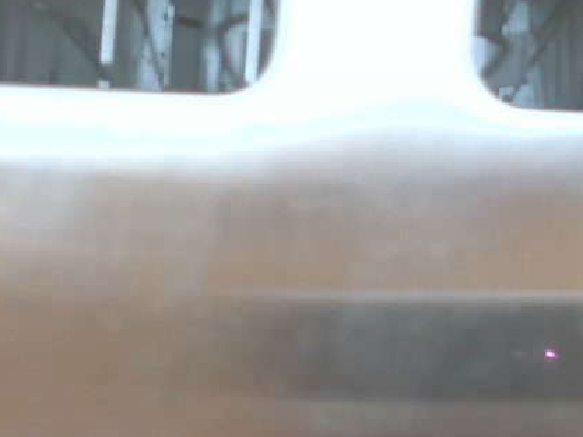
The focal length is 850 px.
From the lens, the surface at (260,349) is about 0.08 metres away.
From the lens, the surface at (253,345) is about 0.08 metres away.
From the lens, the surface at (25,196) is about 0.08 metres away.
